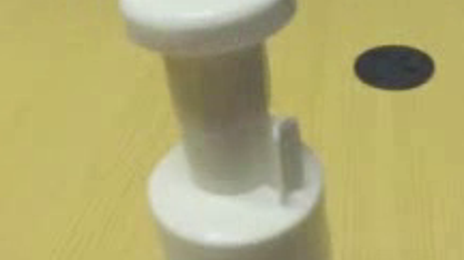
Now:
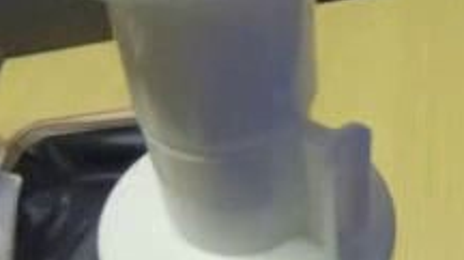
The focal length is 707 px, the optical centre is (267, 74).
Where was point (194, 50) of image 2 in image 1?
moved
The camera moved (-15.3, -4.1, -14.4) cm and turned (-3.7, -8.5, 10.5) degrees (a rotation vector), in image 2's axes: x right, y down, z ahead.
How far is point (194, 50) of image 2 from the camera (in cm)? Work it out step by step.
In image 1: it moved, so can't triangulate
Depth by eye ≈ 6.6 cm
